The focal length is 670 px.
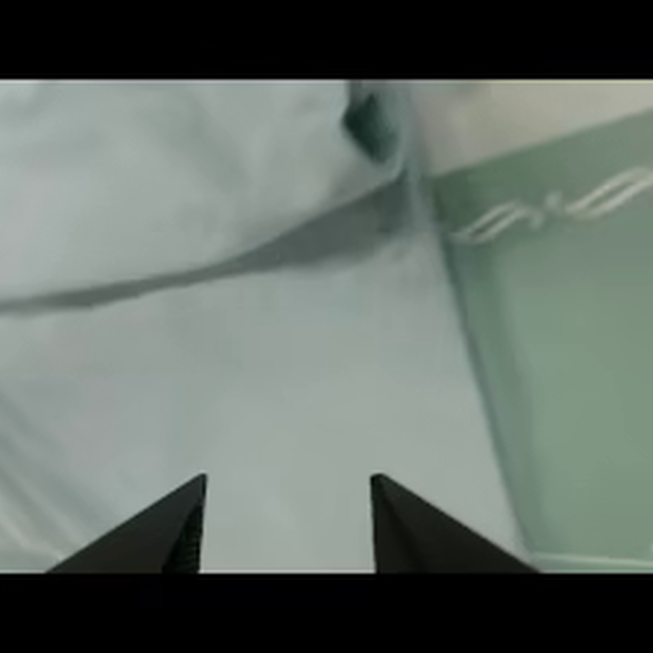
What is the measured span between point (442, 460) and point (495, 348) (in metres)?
0.051

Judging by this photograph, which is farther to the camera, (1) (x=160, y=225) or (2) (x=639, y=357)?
(1) (x=160, y=225)

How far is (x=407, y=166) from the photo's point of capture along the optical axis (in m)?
0.224

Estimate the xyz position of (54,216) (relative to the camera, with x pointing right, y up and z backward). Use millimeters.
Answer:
(-136, 55, -333)

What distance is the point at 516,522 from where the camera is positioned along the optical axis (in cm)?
24.1

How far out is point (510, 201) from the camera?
0.687 ft

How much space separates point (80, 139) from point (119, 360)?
109mm

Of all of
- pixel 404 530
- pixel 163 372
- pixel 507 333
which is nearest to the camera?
pixel 404 530

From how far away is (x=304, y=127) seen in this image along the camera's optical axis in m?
0.240

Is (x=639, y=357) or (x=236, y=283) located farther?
(x=236, y=283)

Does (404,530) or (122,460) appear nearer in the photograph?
(404,530)

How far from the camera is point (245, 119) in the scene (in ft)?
0.830

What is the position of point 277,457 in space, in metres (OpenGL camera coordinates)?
(-0.022, -0.059, -0.299)

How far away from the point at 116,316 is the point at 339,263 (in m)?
0.138

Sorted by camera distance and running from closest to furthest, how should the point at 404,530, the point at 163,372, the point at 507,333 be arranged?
the point at 404,530 < the point at 507,333 < the point at 163,372

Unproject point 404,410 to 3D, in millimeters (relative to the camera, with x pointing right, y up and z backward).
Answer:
(29, -32, -254)

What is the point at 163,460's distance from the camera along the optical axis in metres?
0.347

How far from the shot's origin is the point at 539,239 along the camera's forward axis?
208 millimetres

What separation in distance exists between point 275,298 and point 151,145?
84 millimetres

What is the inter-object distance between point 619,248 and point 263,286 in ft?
0.434

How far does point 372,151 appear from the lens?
22.9cm

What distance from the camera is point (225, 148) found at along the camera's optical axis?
0.262 meters
